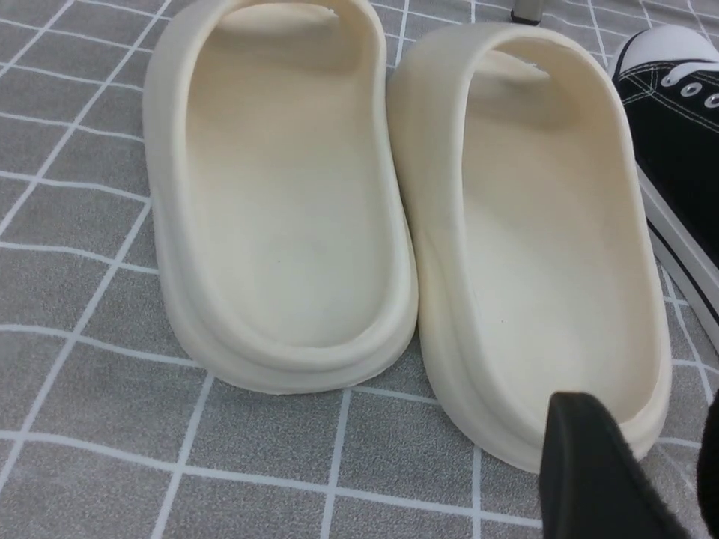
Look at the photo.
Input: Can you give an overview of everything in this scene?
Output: A pair of cream slip-on shoes sits side by side on a grey surface with a white grid pattern. To the right is part of a black canvas shoe with a white toe cap and white laces. Dark parts, probably the gripper's, show at the lower right, and a small grey and black object peeks in at the top edge.
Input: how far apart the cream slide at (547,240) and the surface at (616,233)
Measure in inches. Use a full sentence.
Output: Taking depth into account, the cream slide at (547,240) and the surface at (616,233) are 1.1 inches apart.
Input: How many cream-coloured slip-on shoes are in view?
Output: There are two cream-coloured slip-on shoes.
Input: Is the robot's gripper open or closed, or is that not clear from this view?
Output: Not clear from this view
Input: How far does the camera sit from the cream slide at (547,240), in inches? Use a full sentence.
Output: From the lens, the cream slide at (547,240) is about 11.4 inches away.
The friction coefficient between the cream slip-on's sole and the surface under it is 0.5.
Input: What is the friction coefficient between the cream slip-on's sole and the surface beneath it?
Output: 0.5
